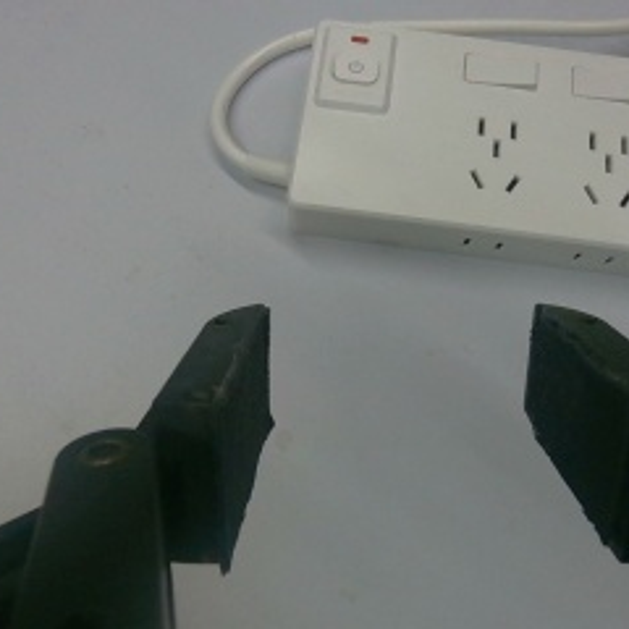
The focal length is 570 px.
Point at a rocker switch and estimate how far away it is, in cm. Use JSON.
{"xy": [355, 69], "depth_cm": 22.4}
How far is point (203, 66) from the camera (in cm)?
25.5
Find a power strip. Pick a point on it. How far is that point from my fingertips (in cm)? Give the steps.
Where the fingertips would meet: pixel (392, 347), depth ≈ 11.2 cm
Power strip: pixel (580, 145), depth ≈ 22.1 cm
Ahead = object depth − fingertip depth = 22.1 − 11.2 = 10.9 cm
Right of the fingertips ≈ 8.2 cm
Down from the fingertips ≈ -7.2 cm
Distance = √(ahead² + right² + down²) = √(10.9² + 8.2² + (-7.2)²) = 15.4 cm
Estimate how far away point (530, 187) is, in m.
0.216
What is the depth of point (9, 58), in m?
0.253
